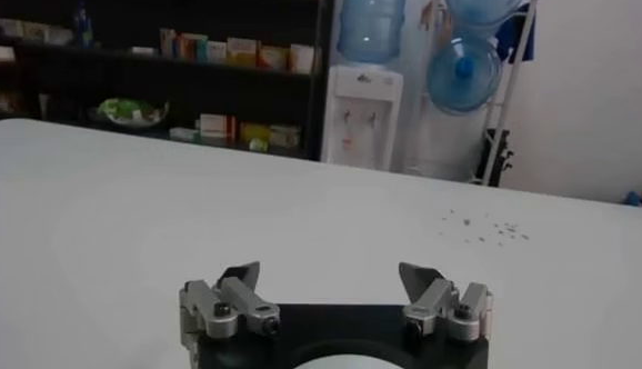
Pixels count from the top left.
From the viewpoint of this photo, the spot at (137, 142) is 2.1 ft away.
From the viewpoint of this photo, the spot at (478, 111) is 5.8 ft away.
From the viewpoint of this photo, the spot at (58, 343) is 0.8 ft away.
From the viewpoint of this photo, the spot at (470, 17) is 4.3 ft away.
From the viewpoint of this photo, the spot at (216, 99) is 6.2 ft away.
From the viewpoint of this photo, the spot at (410, 25) is 4.9 ft away.
From the look of it, the spot at (540, 181) is 6.1 ft from the camera.
